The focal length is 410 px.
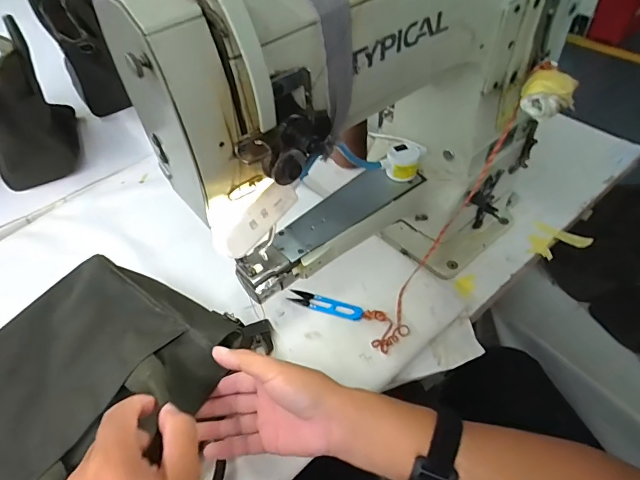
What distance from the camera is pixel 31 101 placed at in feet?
2.277

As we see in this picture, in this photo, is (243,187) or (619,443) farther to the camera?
(619,443)

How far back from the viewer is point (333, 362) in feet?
1.633

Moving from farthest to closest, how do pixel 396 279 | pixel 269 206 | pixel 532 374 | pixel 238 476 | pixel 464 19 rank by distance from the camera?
pixel 532 374 > pixel 396 279 > pixel 238 476 > pixel 464 19 > pixel 269 206

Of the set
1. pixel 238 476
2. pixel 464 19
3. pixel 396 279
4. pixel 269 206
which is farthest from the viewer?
pixel 396 279

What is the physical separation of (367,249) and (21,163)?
613mm

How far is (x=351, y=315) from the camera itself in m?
0.524

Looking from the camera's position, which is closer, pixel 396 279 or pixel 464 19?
pixel 464 19

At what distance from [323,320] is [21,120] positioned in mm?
603

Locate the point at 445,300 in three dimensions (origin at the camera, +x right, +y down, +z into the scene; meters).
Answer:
(0.160, 0.077, 0.526)

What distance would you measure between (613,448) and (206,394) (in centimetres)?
66.2

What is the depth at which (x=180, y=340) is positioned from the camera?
1.391 ft

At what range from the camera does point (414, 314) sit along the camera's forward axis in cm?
52.1

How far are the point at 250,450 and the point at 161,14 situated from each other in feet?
1.207

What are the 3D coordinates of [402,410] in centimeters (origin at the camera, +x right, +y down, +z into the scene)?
(7.3, 15.1, 36.7)

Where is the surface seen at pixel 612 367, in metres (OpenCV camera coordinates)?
(0.475, 0.206, 0.673)

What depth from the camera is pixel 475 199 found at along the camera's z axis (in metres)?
0.504

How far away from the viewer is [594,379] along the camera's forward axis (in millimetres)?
669

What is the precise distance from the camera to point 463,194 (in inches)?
18.98

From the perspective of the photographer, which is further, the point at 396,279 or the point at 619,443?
the point at 619,443

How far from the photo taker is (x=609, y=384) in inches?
25.92

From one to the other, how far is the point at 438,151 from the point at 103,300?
16.10 inches

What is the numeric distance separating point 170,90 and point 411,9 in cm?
19.0
